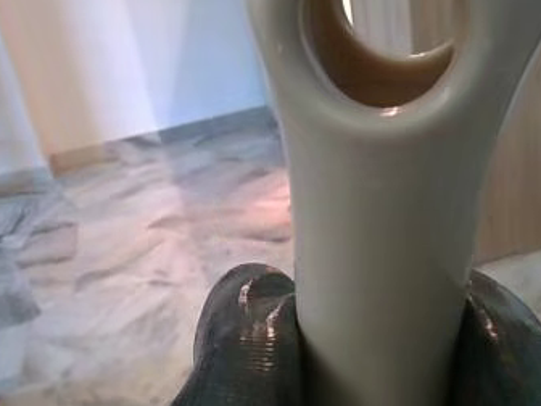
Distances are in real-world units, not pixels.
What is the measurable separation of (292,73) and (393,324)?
0.095 ft

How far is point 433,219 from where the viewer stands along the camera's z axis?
2.61 inches

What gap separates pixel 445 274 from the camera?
0.071 metres

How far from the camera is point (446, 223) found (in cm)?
6.7

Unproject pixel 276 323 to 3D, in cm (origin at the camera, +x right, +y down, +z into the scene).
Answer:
(0.1, 1.4, 7.8)

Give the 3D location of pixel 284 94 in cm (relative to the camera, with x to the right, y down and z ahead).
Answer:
(0.1, -1.0, 6.5)

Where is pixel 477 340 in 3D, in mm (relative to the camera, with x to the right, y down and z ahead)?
(25, 16, 76)

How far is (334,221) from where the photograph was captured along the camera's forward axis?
6.8 cm

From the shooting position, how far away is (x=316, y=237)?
0.230ft

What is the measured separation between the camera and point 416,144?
0.062 metres

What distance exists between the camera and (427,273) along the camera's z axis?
69 mm

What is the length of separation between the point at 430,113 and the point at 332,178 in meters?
0.011

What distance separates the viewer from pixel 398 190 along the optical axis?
0.064 metres

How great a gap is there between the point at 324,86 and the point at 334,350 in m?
0.031

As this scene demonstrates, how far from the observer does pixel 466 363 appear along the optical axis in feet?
0.254
